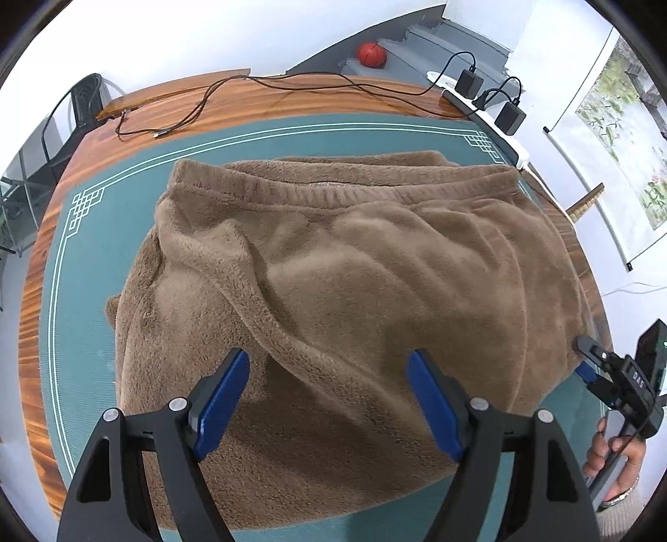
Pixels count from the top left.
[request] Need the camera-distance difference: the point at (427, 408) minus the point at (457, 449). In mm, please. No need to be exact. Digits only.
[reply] 29
